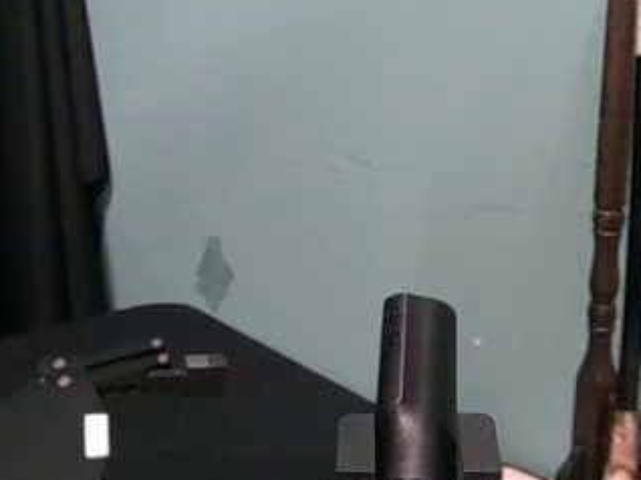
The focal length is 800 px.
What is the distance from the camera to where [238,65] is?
0.693 metres

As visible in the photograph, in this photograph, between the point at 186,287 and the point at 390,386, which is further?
the point at 186,287

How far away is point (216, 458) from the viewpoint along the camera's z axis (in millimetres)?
544

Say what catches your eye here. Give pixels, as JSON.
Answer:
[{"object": "water-based marker", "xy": [418, 392]}]

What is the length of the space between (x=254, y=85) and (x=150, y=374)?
1.229ft

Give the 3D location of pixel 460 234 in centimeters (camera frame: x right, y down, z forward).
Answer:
(9.3, -0.4, 52.3)

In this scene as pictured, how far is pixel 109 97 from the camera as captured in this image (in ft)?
2.989

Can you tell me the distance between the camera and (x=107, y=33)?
0.885 metres

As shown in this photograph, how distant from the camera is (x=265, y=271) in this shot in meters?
0.724

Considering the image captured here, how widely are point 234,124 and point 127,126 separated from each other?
222 mm

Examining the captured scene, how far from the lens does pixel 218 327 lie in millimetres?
770

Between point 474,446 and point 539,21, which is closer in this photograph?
point 474,446

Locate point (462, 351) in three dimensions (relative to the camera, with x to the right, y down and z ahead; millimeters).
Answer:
(97, 76, 541)

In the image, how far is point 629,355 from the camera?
0.982ft

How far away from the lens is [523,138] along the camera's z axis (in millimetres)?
469

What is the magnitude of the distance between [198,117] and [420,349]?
627mm

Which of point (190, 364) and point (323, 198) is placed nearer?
point (190, 364)

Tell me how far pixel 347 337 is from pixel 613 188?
0.362 m
